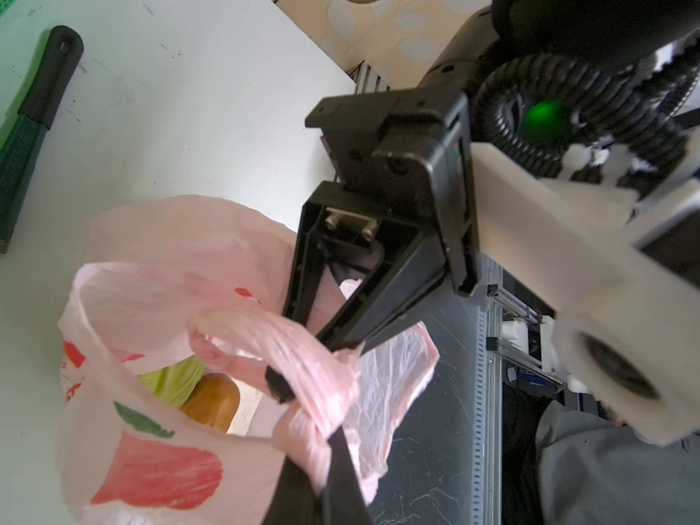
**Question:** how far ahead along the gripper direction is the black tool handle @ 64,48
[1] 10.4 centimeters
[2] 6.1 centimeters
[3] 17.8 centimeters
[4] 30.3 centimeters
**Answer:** [4]

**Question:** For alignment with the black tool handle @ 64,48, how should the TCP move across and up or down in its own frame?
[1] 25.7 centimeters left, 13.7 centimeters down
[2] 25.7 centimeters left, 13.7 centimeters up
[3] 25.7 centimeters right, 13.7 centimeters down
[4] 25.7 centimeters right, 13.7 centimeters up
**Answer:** [2]

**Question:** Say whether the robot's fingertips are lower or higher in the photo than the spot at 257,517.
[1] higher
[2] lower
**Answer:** [1]

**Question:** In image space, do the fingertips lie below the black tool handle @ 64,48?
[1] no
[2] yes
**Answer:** [2]

